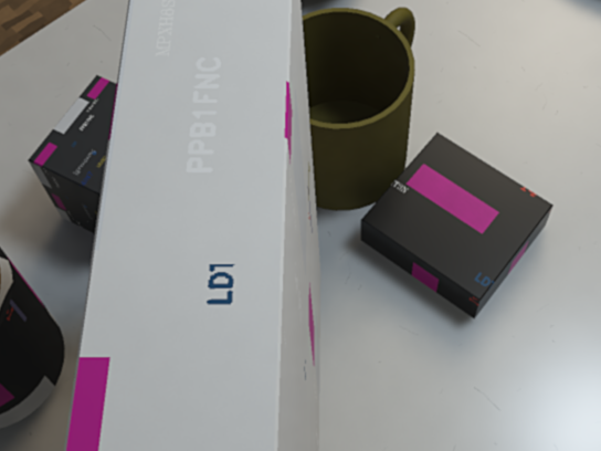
1. Which sits closer to the camera, the box seen at (455, 223) or the point at (271, 192), in this frame? Format: JSON
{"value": "point at (271, 192)"}
2. how far is the mug seen at (355, 90) from the point at (419, 193) in real life
Report lengths in inches. Round it. Format: JSON
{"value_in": 4}
3. Determine whether the mug seen at (355, 90) or the point at (298, 233) is closer to the camera. Format: JSON
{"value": "point at (298, 233)"}
4. Work out how far the point at (349, 116) is from the camera's viewpoint. Report lengths in inches. Round it. Format: JSON
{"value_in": 24}
5. Depth to the point at (547, 450), please. Report lengths in inches. Round it. Format: JSON
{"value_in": 20}
6. Tell me the distance from the viewpoint to the point at (419, 193). Report lengths in inches. Round it. Format: JSON
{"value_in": 22}
7. the depth at the point at (478, 233)? Report lengths in inches. Round it. Format: JSON
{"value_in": 21}
8. I want to know how far the point at (182, 52) is from the camera. Report lengths in inches. Round it. Format: JSON
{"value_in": 11}
